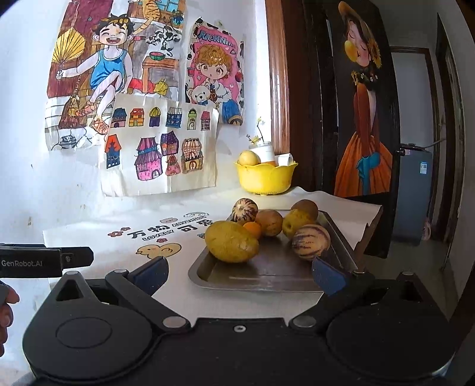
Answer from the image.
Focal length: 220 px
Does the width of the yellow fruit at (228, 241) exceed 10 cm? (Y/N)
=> N.
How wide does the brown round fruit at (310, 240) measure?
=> 4.8 cm.
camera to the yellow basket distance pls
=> 64.8 cm.
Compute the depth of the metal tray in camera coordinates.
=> 26.3 cm.
